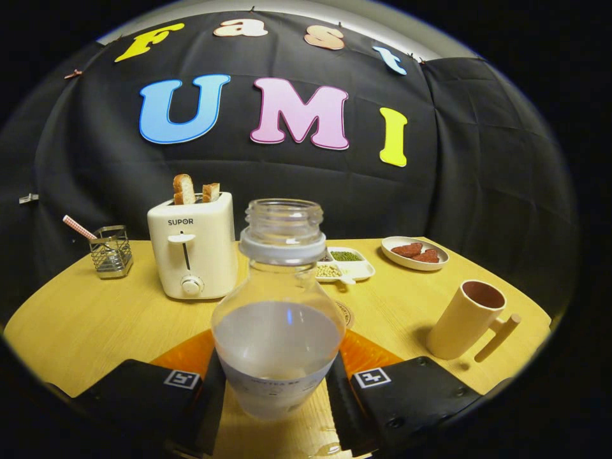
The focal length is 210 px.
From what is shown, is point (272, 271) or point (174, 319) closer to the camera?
point (272, 271)

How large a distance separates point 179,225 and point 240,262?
22.6 cm

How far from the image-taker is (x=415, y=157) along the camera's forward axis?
0.86 m

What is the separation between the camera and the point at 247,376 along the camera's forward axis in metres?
0.07

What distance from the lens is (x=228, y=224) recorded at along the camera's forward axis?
0.27m

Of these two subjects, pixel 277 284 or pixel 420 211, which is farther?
pixel 420 211

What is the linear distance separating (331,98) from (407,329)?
821mm

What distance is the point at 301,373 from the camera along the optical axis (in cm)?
7.1

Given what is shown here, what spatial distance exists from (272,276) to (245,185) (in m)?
0.58

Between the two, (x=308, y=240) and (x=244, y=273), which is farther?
(x=244, y=273)

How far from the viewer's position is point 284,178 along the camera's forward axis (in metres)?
0.65

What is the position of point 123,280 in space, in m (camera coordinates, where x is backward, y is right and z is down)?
(-0.276, -0.349, 0.110)

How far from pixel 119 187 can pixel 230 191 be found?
374 mm

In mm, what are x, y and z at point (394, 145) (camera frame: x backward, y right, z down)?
(-792, 401, -421)

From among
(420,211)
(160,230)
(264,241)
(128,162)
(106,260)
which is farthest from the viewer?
(420,211)

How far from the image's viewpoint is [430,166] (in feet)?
3.03

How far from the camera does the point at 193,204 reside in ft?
0.82

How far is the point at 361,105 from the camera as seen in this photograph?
686mm

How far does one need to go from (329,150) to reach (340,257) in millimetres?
441

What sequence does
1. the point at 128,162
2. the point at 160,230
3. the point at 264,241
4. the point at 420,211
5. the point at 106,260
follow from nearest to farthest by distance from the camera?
the point at 264,241 < the point at 160,230 < the point at 106,260 < the point at 128,162 < the point at 420,211

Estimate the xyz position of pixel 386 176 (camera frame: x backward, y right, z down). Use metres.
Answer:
(-0.810, 0.343, -0.253)

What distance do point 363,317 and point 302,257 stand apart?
0.864ft

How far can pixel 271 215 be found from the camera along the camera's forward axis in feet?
0.26
